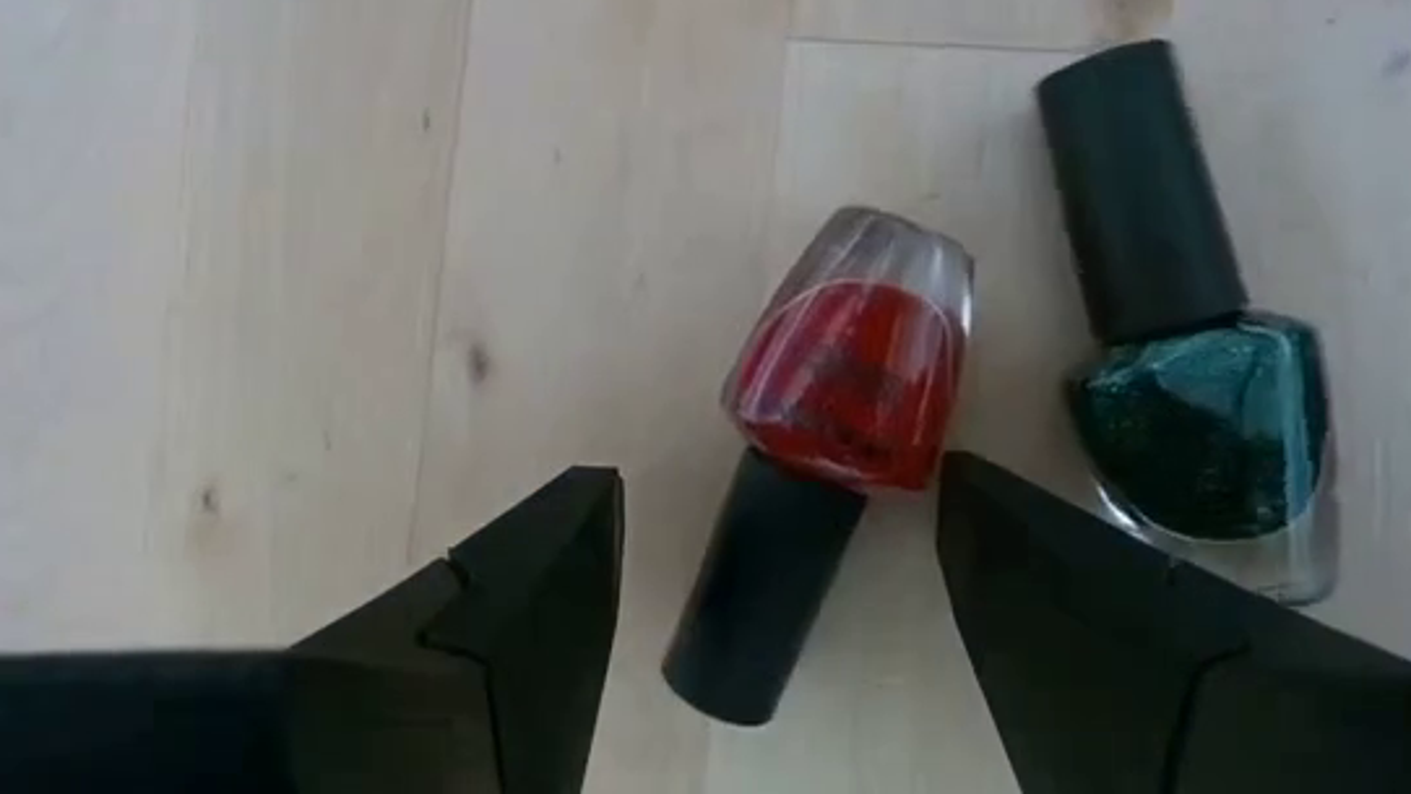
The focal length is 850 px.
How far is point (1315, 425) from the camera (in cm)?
8.8
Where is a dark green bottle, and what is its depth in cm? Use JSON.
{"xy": [1201, 415], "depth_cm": 8.9}
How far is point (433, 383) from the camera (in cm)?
11.7
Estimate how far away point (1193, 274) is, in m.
0.090
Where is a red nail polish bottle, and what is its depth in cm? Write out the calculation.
Pixel: (842, 381)
Edges: (732, 720), (899, 218)
Size in the image = sqrt((899 - 732)^2 + (720 - 218)^2) = 529 px
Real size ≈ 6.4 cm
Depth = focal length * real size / size in the image = 850 * 6.4 / 529 = 10.3 cm
